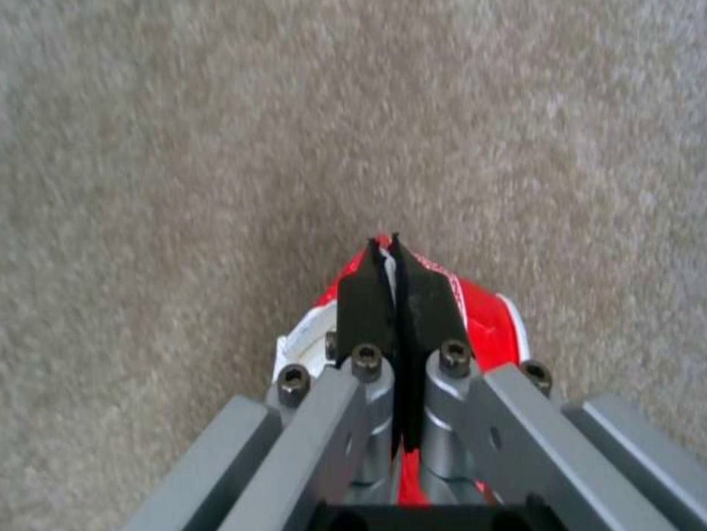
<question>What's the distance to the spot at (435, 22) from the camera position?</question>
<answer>approx. 0.183 m</answer>
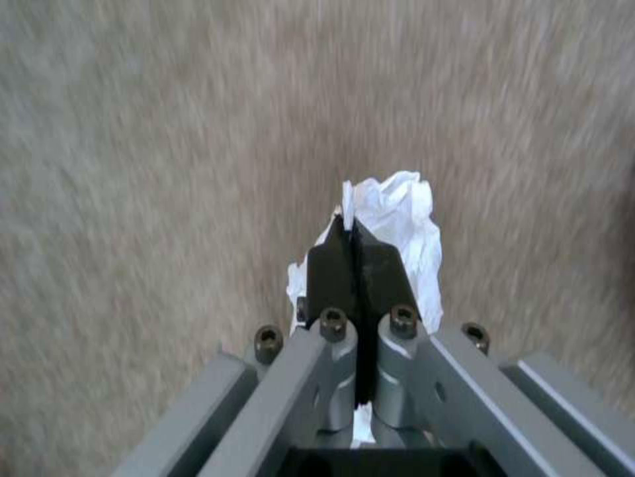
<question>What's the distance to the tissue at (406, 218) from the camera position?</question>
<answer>approx. 0.154 m</answer>
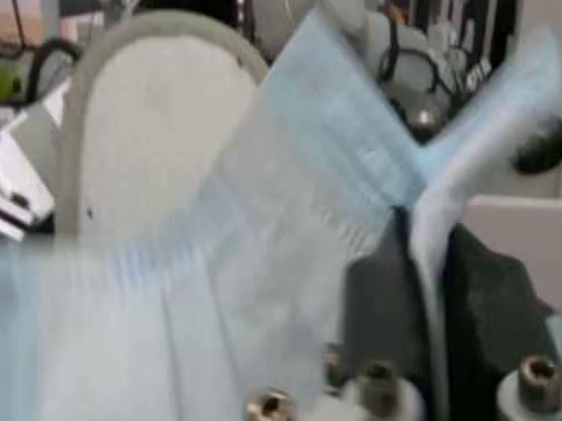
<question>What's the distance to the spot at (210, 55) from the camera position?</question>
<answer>approx. 0.405 m</answer>
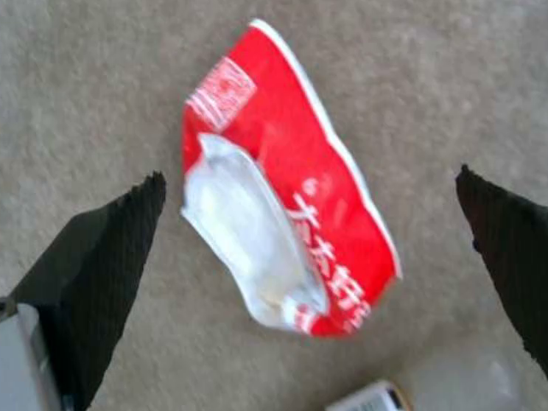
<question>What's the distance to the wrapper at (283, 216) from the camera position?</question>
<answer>approx. 0.218 m</answer>
